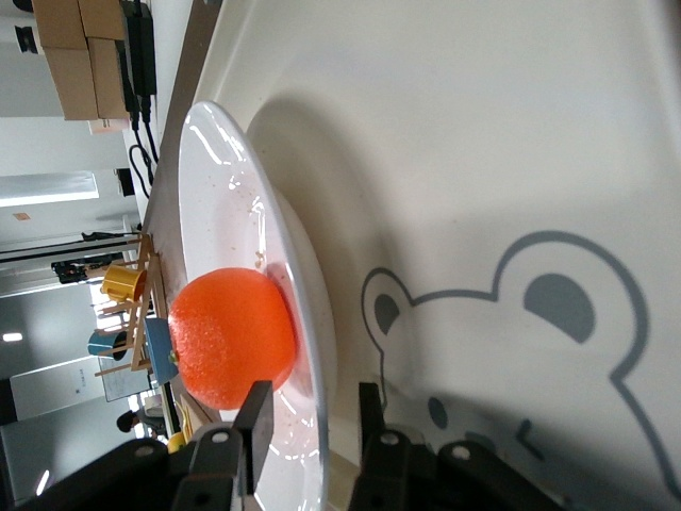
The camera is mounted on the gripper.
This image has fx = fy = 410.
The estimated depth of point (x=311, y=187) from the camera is 19.2 cm.
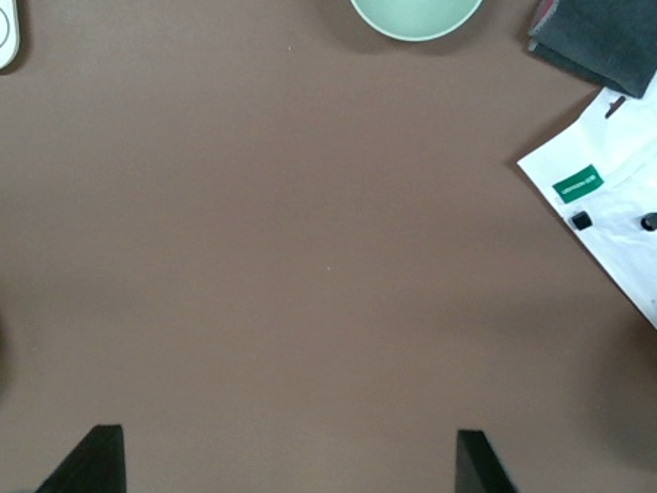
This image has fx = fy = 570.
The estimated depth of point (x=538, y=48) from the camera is 50.3 cm.
